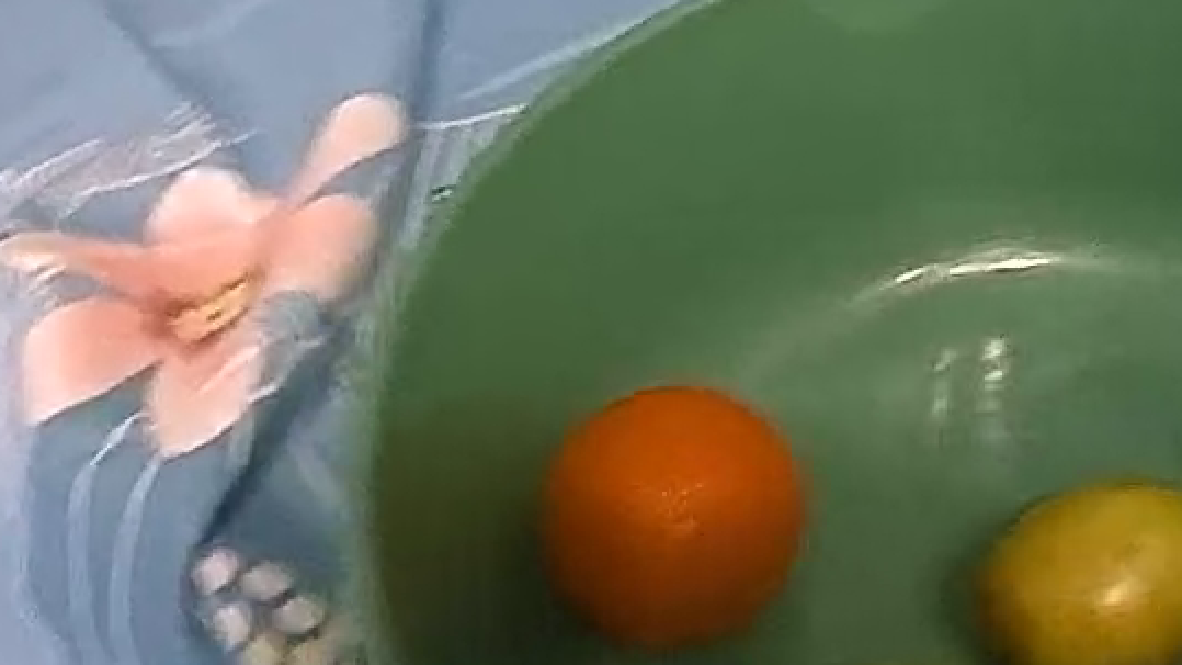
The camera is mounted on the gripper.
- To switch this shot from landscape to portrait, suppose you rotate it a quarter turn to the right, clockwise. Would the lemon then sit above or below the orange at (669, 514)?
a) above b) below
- b
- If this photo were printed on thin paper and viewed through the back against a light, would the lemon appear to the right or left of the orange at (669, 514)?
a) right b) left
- b
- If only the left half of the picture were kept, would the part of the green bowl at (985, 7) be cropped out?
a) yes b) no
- a
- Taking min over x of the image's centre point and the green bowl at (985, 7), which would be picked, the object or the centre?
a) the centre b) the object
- a
